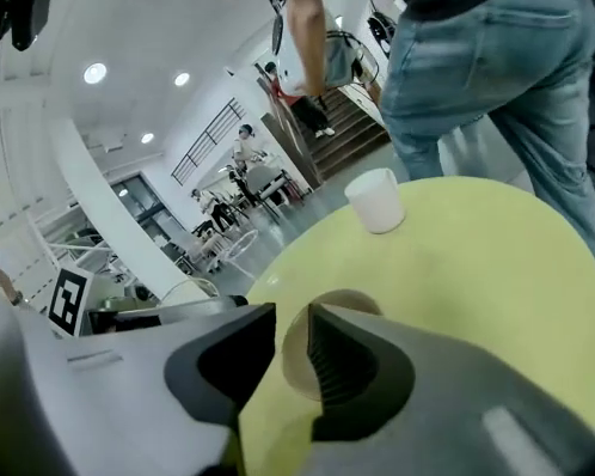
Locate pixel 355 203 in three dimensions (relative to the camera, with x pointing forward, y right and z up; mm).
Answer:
(299, 100, 57)

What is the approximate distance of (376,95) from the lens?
1.711 m

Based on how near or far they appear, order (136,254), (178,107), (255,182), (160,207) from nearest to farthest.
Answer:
(136,254), (255,182), (178,107), (160,207)

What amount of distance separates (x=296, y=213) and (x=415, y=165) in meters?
1.816

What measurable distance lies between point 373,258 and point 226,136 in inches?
286.04

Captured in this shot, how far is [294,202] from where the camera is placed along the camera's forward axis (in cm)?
276.6

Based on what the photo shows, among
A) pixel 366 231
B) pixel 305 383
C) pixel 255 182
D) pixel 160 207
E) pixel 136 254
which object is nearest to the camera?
pixel 305 383

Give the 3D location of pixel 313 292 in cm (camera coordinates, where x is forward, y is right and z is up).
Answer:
(32.1, 2.9, -9.8)

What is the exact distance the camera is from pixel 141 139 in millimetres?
5186

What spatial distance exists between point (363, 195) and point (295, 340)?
8.97 inches

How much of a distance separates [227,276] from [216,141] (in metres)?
6.005

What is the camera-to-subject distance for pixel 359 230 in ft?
1.212

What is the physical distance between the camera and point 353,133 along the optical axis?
243.7cm

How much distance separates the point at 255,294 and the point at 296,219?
176.0 cm

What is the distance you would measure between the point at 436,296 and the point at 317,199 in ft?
6.945

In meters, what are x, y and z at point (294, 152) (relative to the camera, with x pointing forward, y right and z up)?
(2.305, -0.039, 1.170)

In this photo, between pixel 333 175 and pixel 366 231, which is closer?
pixel 366 231

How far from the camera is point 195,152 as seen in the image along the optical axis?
6.193 m

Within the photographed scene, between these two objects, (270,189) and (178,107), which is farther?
(178,107)

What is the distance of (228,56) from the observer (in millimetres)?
4301

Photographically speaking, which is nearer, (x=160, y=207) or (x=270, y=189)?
(x=270, y=189)

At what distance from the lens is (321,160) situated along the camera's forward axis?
105.91 inches

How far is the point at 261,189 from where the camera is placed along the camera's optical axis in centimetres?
233.4
